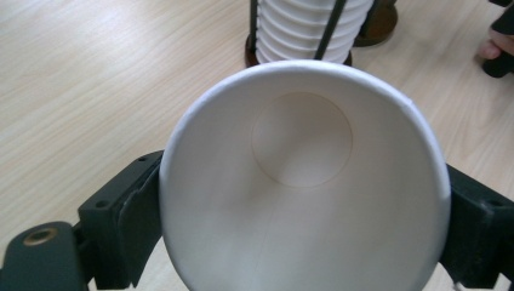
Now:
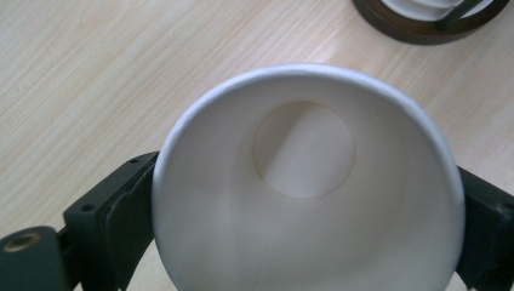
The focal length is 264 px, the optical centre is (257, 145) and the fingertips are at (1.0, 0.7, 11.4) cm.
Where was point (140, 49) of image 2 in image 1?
[75, 94]
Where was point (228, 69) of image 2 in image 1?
[156, 106]
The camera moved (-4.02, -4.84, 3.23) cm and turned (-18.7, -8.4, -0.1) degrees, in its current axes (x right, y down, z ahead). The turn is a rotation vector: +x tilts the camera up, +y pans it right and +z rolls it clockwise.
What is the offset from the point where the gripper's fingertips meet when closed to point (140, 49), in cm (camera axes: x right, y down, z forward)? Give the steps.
Same point in image 1: (75, 94)
Lens distortion: small
With the camera's turn undone = (75, 94) rotated by (18.7, 8.4, 0.1) degrees = (110, 4)
Parallax in y = 4 − 49 = -45 px
Pixels from centre = 4 − 145 = -141 px
Depth = (focal length × move down − pixels from centre × move ahead) / parallax = (264 × (-4.84) − (-141) × 3.23) / (-45) = (-1277.76 − (-455.43)) / (-45) = -822.33 / (-45) = 18.3 cm
Right of the camera ≈ -8.2 cm
Down from the camera ≈ -6.8 cm
From the fingertips = (right, down, depth) − fingertips = (-8.2, -6.8, 18.3) − (1.0, 0.7, 11.4) = (-9.2, -7.5, 6.9) cm
Is that point where the fingertips would close? no
